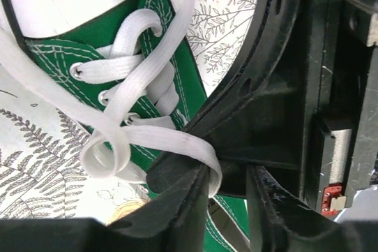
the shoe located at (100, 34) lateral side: left
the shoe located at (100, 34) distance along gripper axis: 1.8 inches
